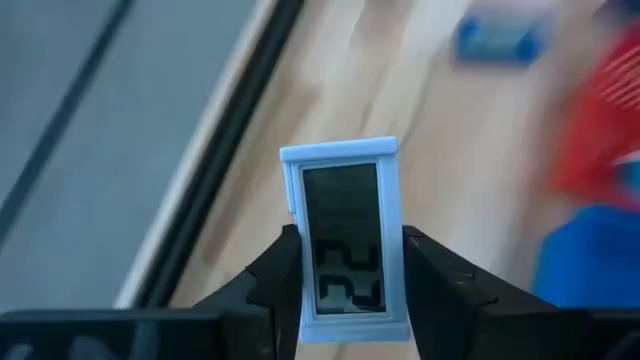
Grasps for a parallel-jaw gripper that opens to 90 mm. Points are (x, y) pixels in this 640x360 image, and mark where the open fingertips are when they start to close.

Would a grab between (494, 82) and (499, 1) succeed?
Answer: Yes

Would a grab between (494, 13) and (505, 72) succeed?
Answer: Yes

